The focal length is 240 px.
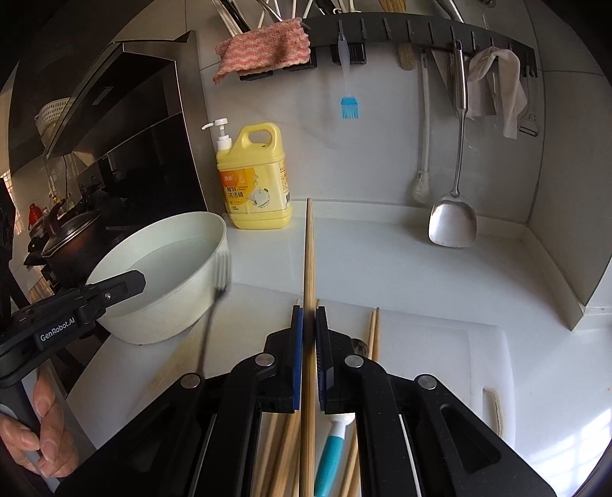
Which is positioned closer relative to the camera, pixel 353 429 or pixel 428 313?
pixel 353 429

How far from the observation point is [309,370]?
0.10 m

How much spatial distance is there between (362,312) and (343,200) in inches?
11.17

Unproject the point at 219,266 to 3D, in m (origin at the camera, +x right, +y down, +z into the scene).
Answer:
(-0.122, 0.007, 0.313)

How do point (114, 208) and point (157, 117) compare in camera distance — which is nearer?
point (157, 117)

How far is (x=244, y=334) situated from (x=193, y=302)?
78 mm

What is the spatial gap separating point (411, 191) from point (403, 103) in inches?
6.98

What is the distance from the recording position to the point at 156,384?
0.21m

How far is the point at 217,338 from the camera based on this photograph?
0.26m

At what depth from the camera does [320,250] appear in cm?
40.9

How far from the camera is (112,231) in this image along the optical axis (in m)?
0.72

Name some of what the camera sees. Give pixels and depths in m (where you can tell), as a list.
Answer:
- teal handle (329, 451): 0.133 m
- long wooden chopstick (309, 249)
- dark pot (69, 237)
- blurred fork (206, 326): 0.279 m
- white cutting board (440, 344): 0.219 m

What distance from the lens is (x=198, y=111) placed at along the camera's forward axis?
0.42 meters

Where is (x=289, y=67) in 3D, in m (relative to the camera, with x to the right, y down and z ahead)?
(-0.031, -0.349, 0.315)

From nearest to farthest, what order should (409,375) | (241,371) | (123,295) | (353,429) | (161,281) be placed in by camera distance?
(241,371)
(123,295)
(353,429)
(409,375)
(161,281)

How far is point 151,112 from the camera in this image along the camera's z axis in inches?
15.23

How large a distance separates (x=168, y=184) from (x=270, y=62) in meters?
0.39

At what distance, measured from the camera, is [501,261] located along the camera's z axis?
1.068ft
